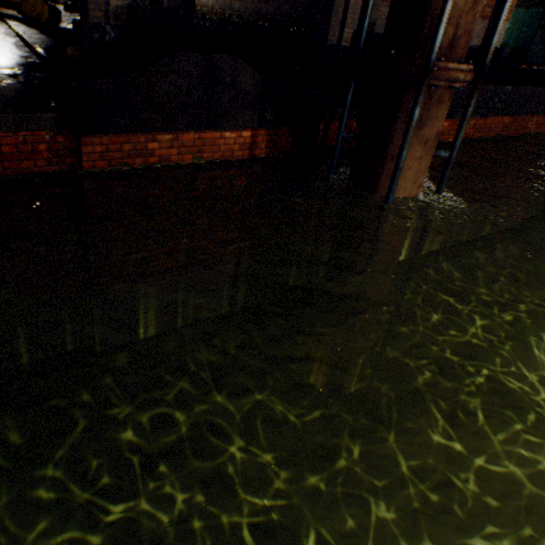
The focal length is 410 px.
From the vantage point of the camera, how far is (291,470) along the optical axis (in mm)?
6563

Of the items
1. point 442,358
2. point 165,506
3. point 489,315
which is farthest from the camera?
point 489,315

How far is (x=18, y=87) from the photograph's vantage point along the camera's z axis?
454cm

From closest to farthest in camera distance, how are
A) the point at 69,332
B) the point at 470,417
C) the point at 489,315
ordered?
1. the point at 69,332
2. the point at 470,417
3. the point at 489,315

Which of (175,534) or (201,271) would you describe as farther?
(201,271)

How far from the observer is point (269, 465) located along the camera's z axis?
652 cm

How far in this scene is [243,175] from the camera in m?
6.25

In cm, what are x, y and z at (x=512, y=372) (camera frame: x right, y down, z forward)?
(498, 200, 928)

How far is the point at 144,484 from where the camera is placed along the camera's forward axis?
5845mm

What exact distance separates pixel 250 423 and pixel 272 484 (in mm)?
906

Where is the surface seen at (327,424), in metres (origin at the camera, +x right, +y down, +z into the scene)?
(0.86, 2.44, 7.19)

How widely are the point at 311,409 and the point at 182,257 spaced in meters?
3.41

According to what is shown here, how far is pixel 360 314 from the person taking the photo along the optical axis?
6655 mm

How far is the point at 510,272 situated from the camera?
39.3 feet

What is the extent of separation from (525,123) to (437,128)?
713 centimetres

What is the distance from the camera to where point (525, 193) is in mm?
12655

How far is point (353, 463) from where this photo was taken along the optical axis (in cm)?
690

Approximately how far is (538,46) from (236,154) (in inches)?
547

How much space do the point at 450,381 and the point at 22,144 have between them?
8.46 m

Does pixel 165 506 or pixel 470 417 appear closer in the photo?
pixel 165 506

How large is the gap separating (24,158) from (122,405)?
3895 millimetres

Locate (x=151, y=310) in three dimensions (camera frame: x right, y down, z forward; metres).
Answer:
(-2.01, 0.58, 6.69)
